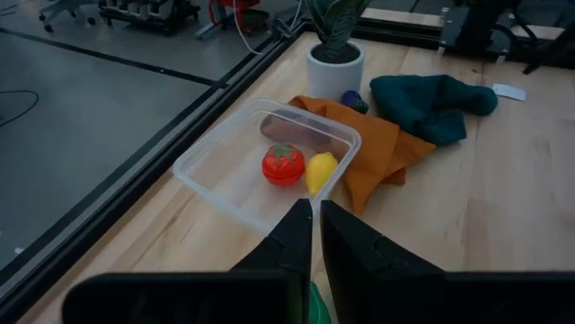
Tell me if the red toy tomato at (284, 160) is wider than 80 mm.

No

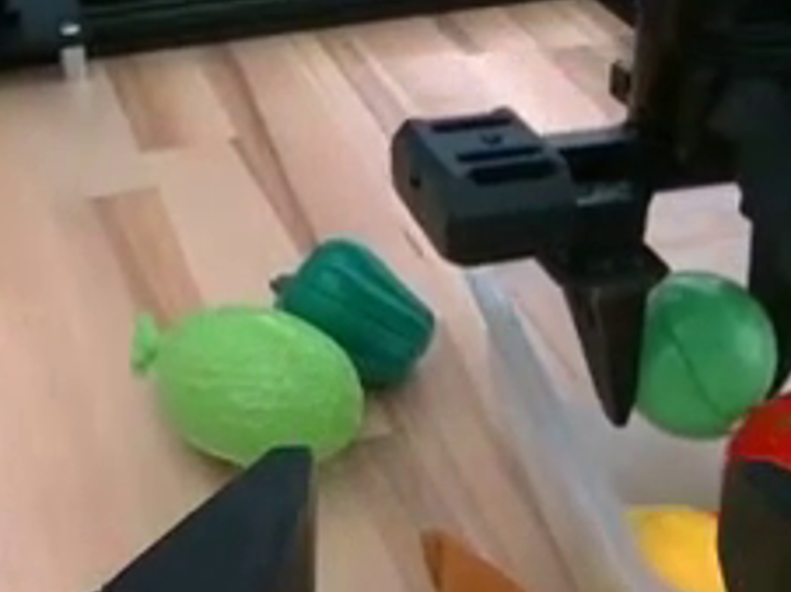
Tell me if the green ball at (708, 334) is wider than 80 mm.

No

